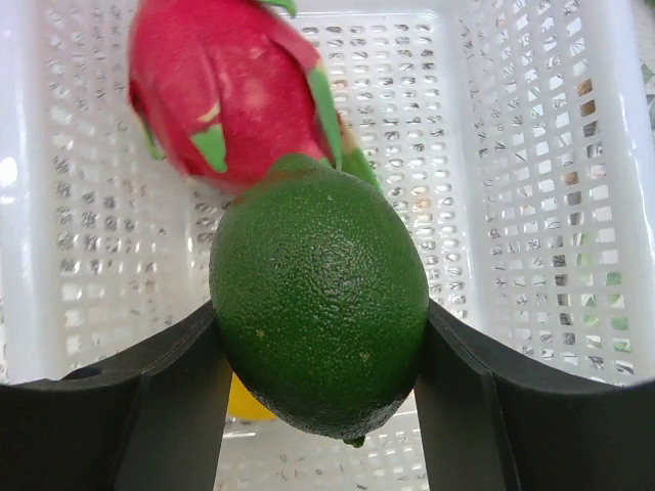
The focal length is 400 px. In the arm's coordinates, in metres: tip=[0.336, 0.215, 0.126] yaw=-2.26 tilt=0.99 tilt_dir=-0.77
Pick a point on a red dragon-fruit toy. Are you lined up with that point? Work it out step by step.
Red dragon-fruit toy: at (230, 86)
Where the gripper would land if lowered straight down: (324, 301)
Offset right in the image ≈ -0.038 m
Offset up in the image ≈ 0.088 m
Image right, in the arm's axes = (cos(yaw), sin(yaw)) = (cos(-2.26), sin(-2.26)) = (-0.636, -0.772)
Image up, in the arm's axes = (-sin(yaw), cos(yaw)) = (0.772, -0.636)
Move = offset right * image right + offset up * image up = -0.038 * (-0.636, -0.772) + 0.088 * (0.772, -0.636) = (0.092, -0.027) m
Target = tip + move = (0.336, 0.215) + (0.092, -0.027) = (0.428, 0.188) m
Length of the move = sqrt(0.092^2 + (-0.027)^2) = 0.096 m
Lined up (within 0.02 m)? 0.096 >= 0.02, so no
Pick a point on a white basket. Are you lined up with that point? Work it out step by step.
White basket: at (510, 183)
Where the gripper would land if lowered straight down: (324, 301)
Offset right in the image ≈ 0.124 m
Offset up in the image ≈ 0.071 m
Image right, in the arm's axes = (cos(yaw), sin(yaw)) = (cos(-2.26), sin(-2.26)) = (-0.636, -0.772)
Image up, in the arm's axes = (-sin(yaw), cos(yaw)) = (0.772, -0.636)
Move = offset right * image right + offset up * image up = 0.124 * (-0.636, -0.772) + 0.071 * (0.772, -0.636) = (-0.024, -0.141) m
Target = tip + move = (0.336, 0.215) + (-0.024, -0.141) = (0.312, 0.074) m
Length of the move = sqrt((-0.024)^2 + (-0.141)^2) = 0.143 m
Lined up (within 0.02 m)? 0.143 >= 0.02, so no
